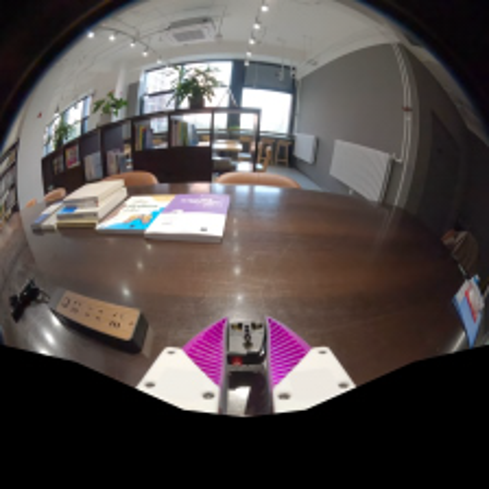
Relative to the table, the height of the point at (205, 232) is two centimetres.
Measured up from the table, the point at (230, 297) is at zero centimetres.
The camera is twenty-four centimetres above the table.
